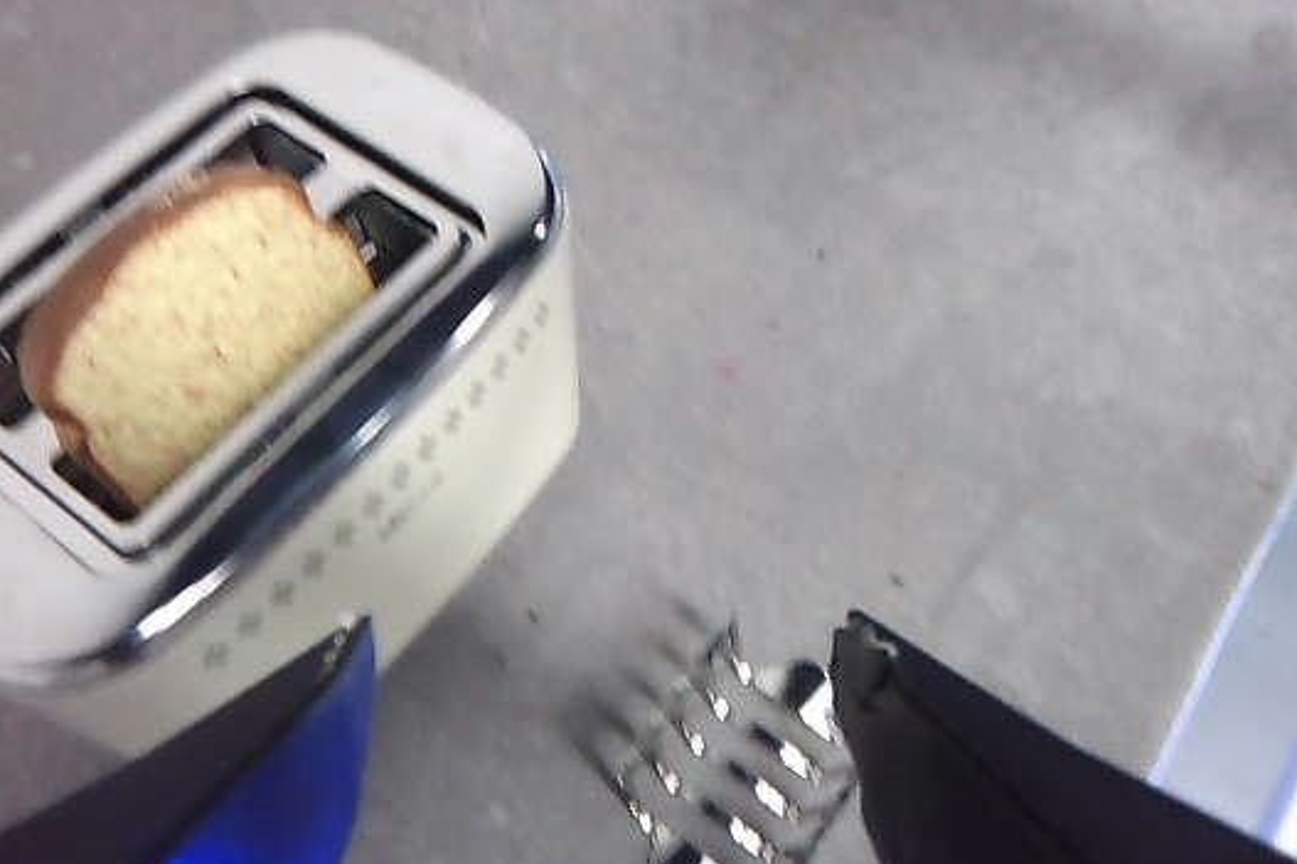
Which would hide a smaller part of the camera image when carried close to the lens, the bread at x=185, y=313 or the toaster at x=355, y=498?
the bread
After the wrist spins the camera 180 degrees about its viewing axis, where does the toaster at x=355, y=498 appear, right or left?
right
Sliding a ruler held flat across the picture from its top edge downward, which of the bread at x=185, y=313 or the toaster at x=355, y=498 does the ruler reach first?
the bread
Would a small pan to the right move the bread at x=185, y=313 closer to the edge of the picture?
yes
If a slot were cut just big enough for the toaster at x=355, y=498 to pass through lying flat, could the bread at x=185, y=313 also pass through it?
yes
